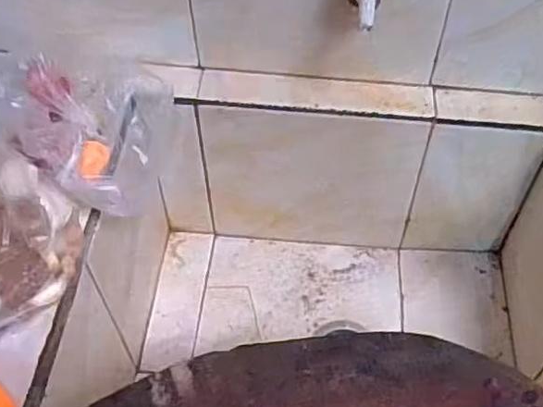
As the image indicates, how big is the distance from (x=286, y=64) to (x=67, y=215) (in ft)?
1.102

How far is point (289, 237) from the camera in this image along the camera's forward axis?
93.5cm

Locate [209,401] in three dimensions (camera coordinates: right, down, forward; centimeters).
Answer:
(-4.9, 16.2, 48.7)

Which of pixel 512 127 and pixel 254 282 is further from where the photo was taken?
pixel 254 282

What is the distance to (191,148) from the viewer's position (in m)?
0.814

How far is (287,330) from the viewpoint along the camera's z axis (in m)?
0.854

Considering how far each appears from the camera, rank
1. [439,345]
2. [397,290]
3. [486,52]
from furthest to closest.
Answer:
1. [397,290]
2. [486,52]
3. [439,345]

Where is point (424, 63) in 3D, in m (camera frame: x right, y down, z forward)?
(0.192, -0.175, 0.734)

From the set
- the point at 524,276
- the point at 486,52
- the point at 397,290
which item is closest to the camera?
the point at 486,52

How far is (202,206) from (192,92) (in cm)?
21.3

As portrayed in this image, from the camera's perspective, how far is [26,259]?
51.6 cm

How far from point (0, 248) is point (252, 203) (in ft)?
1.423

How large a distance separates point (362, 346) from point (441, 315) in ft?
1.273

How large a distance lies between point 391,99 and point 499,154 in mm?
162

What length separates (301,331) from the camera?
854mm

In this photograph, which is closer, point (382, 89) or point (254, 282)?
point (382, 89)

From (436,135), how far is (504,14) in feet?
0.539

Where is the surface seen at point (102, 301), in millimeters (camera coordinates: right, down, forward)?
(-182, 107, 665)

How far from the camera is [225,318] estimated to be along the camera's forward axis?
86.6 centimetres

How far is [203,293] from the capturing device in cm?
89.4

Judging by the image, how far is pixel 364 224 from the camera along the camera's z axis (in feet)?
3.027

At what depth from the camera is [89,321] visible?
0.629 meters
